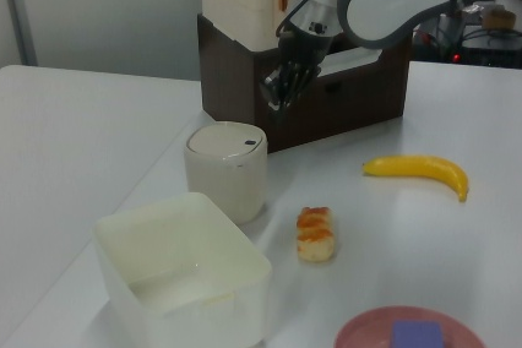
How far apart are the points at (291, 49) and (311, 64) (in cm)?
3.9
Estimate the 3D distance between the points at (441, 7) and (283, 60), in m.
0.276
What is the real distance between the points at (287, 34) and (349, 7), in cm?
17.6
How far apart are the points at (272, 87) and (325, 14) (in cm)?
13.6
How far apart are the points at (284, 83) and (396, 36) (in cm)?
24.3
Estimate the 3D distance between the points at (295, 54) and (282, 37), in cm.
3.6
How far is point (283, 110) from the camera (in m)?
1.218
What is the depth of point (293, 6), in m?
1.071
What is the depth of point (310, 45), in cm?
109.4
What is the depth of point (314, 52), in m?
1.102
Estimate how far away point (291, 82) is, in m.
1.157
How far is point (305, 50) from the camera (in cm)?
110.1
